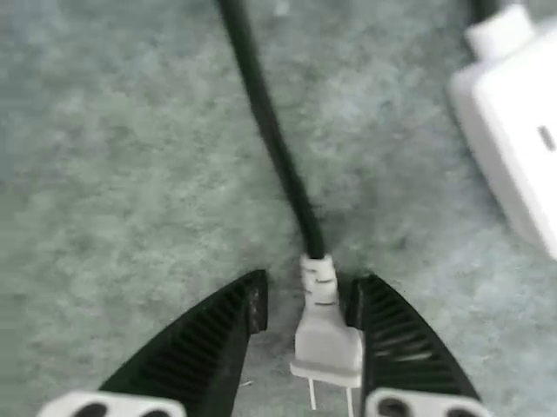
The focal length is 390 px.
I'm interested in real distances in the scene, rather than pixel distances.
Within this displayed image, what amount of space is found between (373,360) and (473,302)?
0.07 m

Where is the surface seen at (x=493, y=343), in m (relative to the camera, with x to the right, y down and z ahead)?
(0.084, 0.053, 0.151)

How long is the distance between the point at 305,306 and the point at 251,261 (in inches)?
1.00

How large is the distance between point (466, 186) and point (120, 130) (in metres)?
0.10

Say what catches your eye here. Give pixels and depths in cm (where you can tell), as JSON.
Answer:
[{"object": "white block", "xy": [513, 130]}, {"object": "plug", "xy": [326, 334], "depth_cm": 11.9}]

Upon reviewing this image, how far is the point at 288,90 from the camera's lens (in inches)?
3.76

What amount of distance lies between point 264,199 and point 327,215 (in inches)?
0.77

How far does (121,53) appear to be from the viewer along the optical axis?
91 mm

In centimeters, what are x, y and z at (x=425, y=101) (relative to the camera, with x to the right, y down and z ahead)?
(3.8, -2.6, 10.0)

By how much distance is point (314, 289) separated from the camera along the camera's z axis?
0.394 feet

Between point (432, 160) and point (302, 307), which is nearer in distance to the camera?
point (432, 160)

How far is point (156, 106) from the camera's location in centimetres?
9.7

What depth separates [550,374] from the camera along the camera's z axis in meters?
0.17

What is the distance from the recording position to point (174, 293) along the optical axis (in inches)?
4.91

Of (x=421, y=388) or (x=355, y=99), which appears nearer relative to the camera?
(x=421, y=388)

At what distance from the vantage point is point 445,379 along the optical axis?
0.08m

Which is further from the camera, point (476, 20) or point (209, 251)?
point (209, 251)

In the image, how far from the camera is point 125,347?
13.4 centimetres
